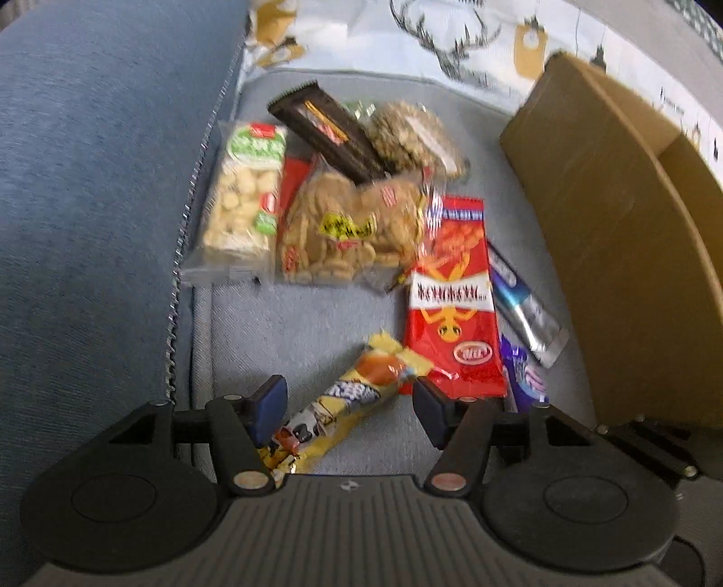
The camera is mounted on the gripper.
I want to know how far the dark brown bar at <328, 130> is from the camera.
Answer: roughly 8.6 in
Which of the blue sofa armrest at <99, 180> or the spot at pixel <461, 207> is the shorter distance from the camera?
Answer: the blue sofa armrest at <99, 180>
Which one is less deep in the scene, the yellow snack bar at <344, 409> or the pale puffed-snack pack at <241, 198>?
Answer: the yellow snack bar
